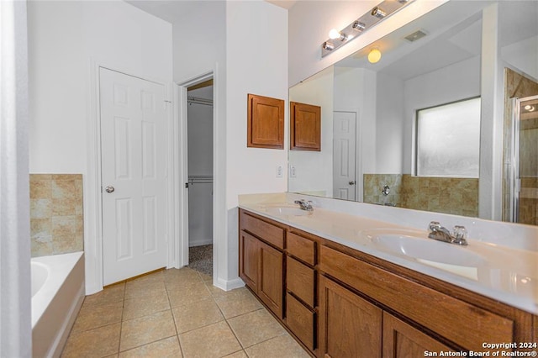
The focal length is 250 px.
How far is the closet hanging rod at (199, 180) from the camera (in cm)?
367.3
